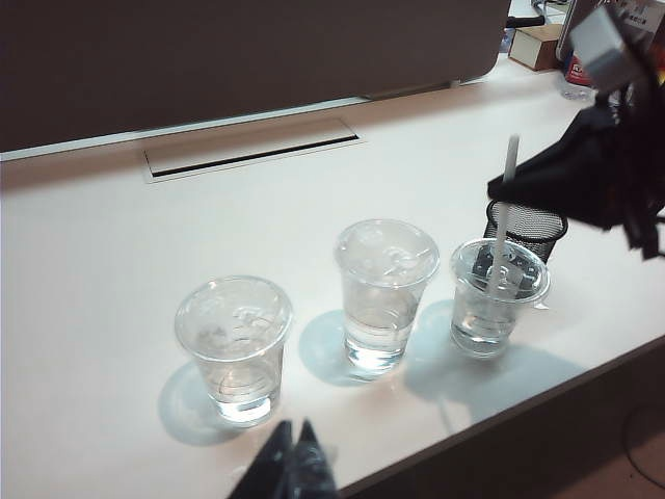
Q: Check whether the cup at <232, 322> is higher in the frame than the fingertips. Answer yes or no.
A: Yes.
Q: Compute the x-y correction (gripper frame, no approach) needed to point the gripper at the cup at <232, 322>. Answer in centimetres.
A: In the gripper frame, pointing the fingers straight at the cup at <232, 322> calls for a shift of 8 centimetres left and 16 centimetres down.
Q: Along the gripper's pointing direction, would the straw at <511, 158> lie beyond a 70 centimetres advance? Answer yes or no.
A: No
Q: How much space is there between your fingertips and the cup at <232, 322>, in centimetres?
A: Right now, the cup at <232, 322> is 30 centimetres from the gripper tips.
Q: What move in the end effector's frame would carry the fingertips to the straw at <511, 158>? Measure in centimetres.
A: The TCP reaches the straw at <511, 158> after a tool-frame translation of 14 centimetres right, 4 centimetres down and 29 centimetres forward.
